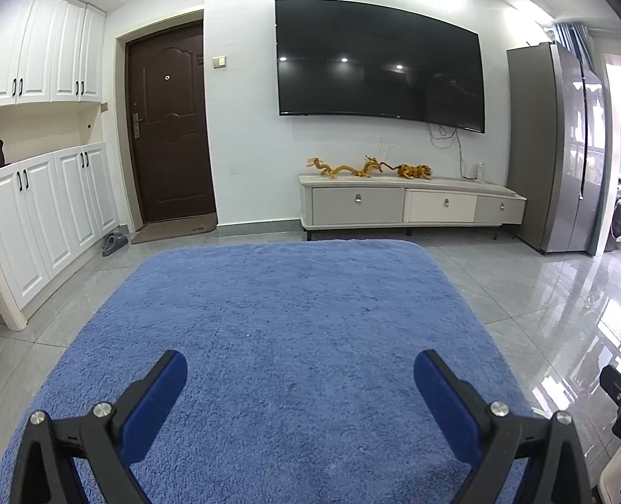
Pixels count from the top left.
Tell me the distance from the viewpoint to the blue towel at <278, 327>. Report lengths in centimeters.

31.3 centimeters.

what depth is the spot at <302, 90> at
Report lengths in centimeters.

147.7 centimeters, roughly.

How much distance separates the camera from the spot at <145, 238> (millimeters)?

About 1995 millimeters from the camera.

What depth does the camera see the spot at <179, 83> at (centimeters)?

190.3 centimeters or so.

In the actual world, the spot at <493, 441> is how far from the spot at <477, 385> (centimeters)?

That's roughly 21.9 centimeters.

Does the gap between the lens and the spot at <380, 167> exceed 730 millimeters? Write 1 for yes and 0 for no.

1

